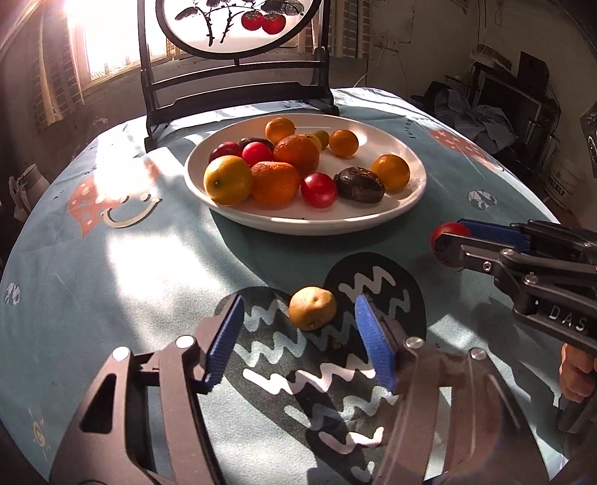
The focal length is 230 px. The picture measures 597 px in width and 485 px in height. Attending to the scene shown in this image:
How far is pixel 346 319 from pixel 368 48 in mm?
1083

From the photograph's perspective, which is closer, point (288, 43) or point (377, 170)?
point (377, 170)

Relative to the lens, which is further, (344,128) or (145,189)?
(344,128)

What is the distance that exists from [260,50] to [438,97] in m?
0.975

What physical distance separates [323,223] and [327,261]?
38 mm

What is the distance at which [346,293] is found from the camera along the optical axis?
0.157 meters

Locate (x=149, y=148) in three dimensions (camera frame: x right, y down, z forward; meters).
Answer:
(-0.256, -0.159, 0.315)

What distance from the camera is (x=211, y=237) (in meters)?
0.185

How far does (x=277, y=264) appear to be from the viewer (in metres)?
0.170

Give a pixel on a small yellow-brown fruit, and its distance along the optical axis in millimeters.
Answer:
[312, 308], 127 millimeters

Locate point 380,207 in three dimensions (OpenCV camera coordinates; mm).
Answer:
(76, -32, 204)

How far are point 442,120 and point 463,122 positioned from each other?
109 mm

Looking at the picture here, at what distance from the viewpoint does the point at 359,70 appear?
883 mm

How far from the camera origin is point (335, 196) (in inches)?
7.49

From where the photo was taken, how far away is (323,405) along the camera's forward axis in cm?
10.8

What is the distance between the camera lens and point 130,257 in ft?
0.549

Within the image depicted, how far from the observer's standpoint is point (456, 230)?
12.4 cm

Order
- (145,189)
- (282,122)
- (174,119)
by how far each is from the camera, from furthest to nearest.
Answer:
(174,119) → (282,122) → (145,189)
